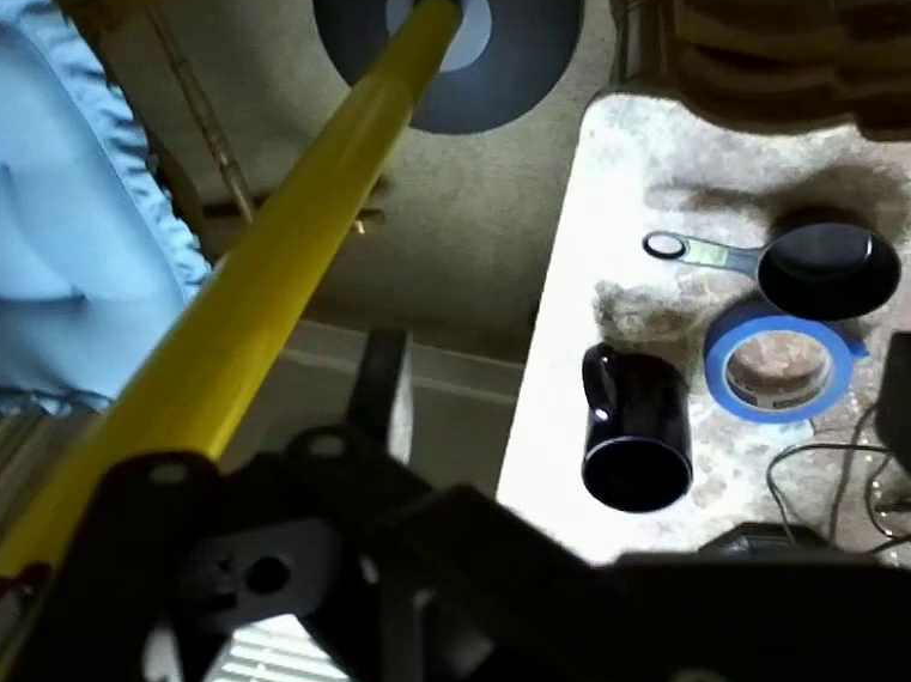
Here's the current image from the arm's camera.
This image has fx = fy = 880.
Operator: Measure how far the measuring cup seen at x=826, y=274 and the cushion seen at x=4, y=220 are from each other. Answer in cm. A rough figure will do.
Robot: 76
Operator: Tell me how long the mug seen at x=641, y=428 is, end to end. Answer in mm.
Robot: 123
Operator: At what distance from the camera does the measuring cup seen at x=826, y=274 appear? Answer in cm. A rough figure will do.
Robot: 63
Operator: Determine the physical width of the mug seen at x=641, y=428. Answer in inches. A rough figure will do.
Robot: 3
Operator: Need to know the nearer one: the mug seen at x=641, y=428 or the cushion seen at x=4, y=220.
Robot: mug
